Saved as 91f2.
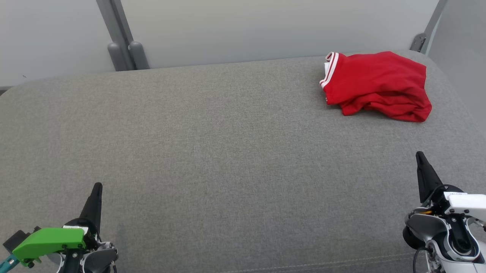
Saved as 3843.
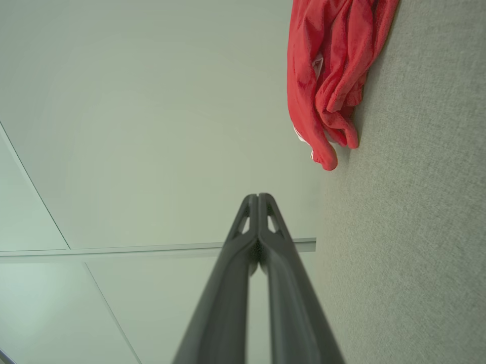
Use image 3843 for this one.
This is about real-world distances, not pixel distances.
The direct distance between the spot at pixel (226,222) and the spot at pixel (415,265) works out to 73 centimetres.
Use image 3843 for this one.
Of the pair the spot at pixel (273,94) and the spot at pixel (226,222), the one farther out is the spot at pixel (226,222).
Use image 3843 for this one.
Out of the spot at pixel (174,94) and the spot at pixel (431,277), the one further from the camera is the spot at pixel (174,94).
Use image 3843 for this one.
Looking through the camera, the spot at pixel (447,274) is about 14 centimetres away.
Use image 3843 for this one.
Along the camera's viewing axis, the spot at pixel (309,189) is 80 centimetres out.
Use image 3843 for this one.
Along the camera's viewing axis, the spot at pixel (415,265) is 17 centimetres out.
